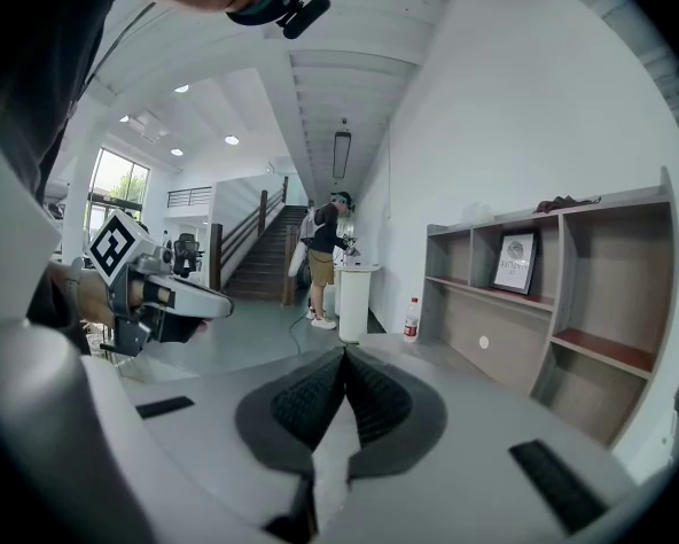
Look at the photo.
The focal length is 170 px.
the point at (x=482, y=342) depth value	0.53 m
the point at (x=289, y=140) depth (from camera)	1.97 m
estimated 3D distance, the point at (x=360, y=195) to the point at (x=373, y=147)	1.23 m
